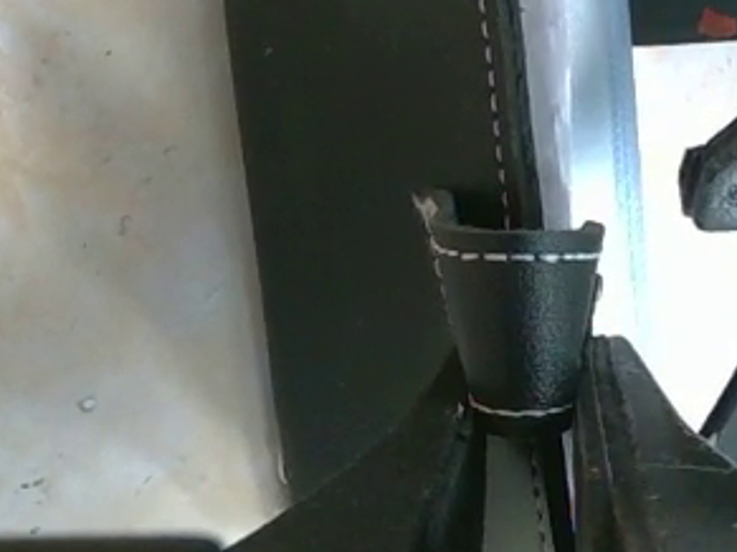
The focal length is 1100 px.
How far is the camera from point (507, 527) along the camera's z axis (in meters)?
0.14

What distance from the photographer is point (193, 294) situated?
0.19m

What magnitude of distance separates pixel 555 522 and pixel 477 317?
0.03 meters

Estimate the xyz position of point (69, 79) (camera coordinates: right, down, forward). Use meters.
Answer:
(-0.045, -0.030, 0.176)

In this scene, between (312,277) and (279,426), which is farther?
(279,426)

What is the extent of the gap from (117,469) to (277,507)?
0.03m

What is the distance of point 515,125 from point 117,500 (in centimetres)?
9.9

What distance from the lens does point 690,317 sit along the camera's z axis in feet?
0.92

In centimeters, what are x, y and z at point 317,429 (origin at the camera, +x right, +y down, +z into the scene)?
(-0.7, 2.5, 18.6)

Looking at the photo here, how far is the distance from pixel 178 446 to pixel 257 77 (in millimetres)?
64

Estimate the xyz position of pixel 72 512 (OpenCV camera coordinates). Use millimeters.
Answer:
(-45, 37, 183)

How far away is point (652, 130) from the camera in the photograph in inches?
10.35

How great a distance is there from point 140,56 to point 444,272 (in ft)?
0.27

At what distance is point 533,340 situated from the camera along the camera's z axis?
0.401ft

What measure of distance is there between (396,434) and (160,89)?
92 mm

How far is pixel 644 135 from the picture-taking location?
10.27 inches

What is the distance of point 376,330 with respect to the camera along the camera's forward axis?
16.2 centimetres

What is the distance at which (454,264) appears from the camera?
12.2 centimetres

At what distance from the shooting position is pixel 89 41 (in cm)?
17.7
